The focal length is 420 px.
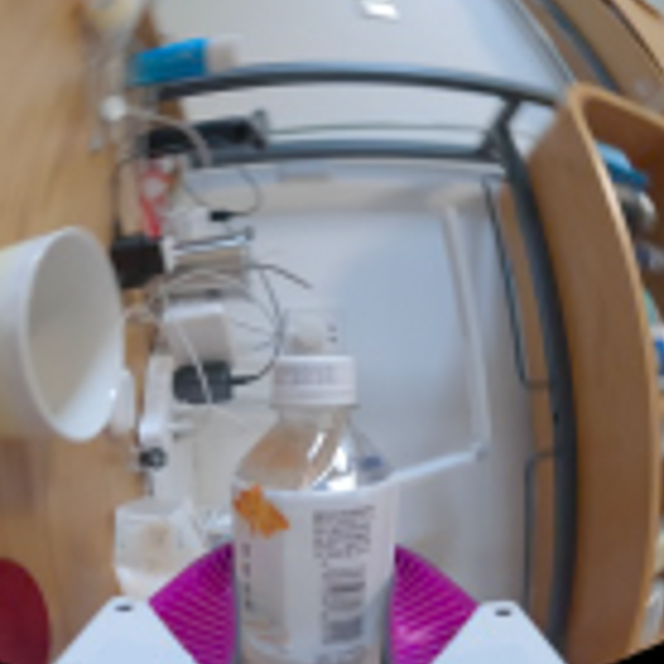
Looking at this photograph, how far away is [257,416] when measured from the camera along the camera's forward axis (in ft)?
1.772

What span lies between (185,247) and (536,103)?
50.3cm

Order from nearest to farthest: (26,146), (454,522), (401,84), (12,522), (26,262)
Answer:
(26,262) < (12,522) < (26,146) < (401,84) < (454,522)

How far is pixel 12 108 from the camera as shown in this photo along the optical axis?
0.175 meters

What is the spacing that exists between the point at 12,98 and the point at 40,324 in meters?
0.159

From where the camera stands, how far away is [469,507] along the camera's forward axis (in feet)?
1.774

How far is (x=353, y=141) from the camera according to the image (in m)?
0.608

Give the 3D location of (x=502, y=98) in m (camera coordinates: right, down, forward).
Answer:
(0.236, -0.326, 0.475)

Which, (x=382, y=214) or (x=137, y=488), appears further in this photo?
(x=382, y=214)

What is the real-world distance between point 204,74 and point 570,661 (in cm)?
85.0

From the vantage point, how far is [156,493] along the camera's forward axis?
1.241ft

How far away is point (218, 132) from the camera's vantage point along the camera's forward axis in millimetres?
419

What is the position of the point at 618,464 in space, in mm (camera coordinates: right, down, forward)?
(318, 135, 364)

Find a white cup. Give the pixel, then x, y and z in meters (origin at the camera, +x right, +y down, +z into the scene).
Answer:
[21, 334], at (-0.098, -0.002, 0.106)

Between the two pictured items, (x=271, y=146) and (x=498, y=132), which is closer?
(x=498, y=132)

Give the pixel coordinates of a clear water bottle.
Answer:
[310,550]

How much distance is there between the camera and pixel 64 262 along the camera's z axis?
0.527 feet

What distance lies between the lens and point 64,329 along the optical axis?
0.599 ft

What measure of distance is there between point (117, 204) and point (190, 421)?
0.242 metres
